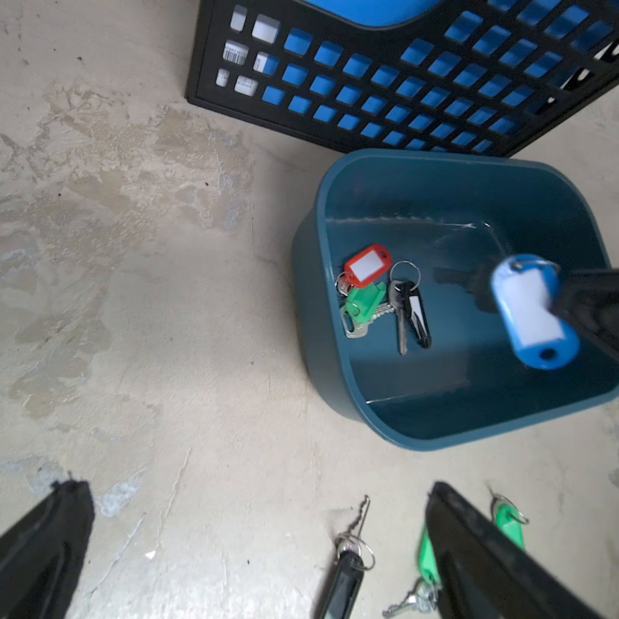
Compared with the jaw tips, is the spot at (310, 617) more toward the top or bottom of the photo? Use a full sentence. The spot at (310, 617) is closer to the bottom edge than the jaw tips.
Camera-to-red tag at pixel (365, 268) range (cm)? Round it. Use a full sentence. Measured from the camera, the red tag at pixel (365, 268) is 26 cm away.
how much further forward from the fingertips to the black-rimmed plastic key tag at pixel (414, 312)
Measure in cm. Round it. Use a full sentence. Moving straight along its axis, the tool tip reaches the level of the black-rimmed plastic key tag at pixel (414, 312) after 17 cm.
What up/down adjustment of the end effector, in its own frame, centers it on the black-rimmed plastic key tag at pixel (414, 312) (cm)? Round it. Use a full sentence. In the gripper's frame, the vertical correction needed to align with the black-rimmed plastic key tag at pixel (414, 312) is 4 cm down.
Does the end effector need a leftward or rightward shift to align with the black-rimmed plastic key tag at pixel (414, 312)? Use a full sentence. Relative to the end effector, the black-rimmed plastic key tag at pixel (414, 312) falls on the right.
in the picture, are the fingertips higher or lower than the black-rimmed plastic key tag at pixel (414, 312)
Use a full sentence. The fingertips are lower in the picture.
